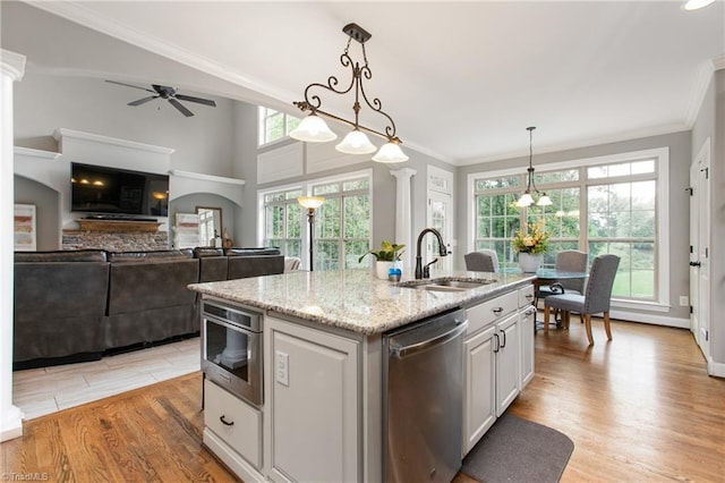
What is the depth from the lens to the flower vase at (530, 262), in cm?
411.7
